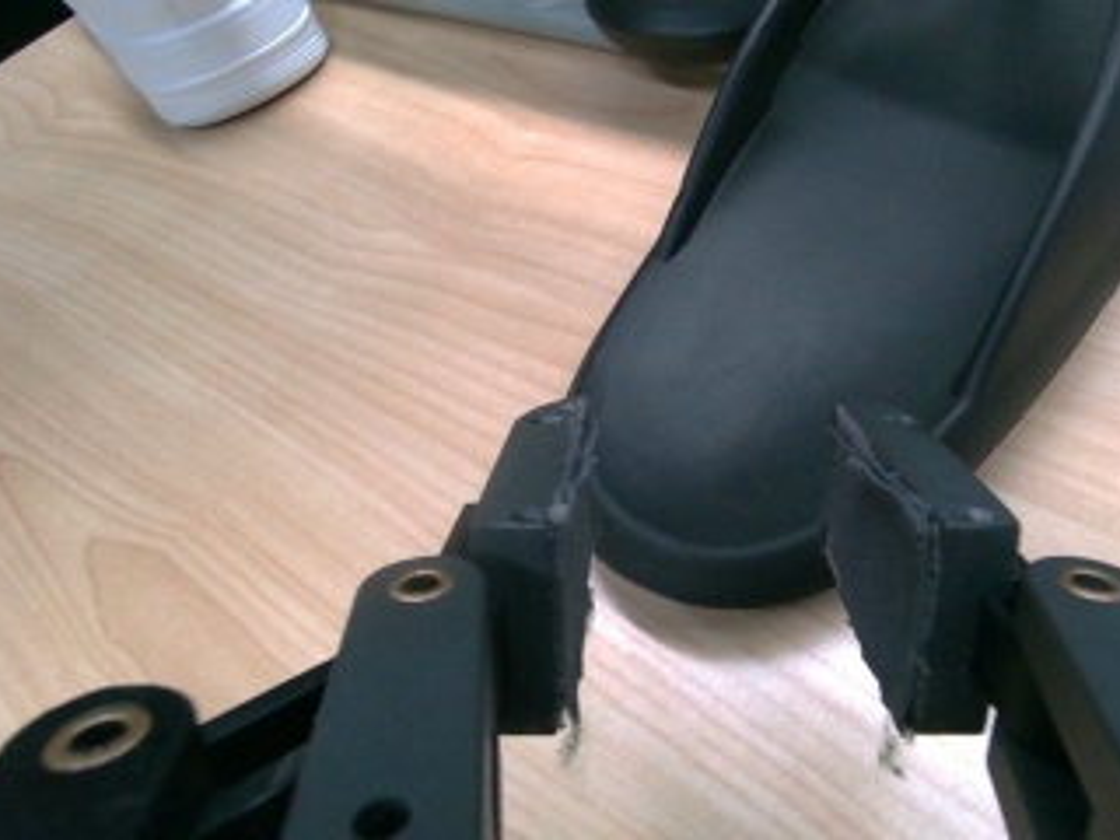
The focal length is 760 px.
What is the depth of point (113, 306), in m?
0.27
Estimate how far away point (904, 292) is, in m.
0.17
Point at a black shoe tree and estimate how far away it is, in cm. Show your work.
Pixel: (946, 152)
Edge pixels: (702, 141), (1063, 355)
Apparent size = √((1063 - 702)² + (355 - 141)²) = 420 px
Actual size ≈ 9.9 cm
Distance from the camera = focal length × actual size / apparent size = 760 × 9.9 / 420 = 17.9 cm
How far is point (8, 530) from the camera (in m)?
0.22
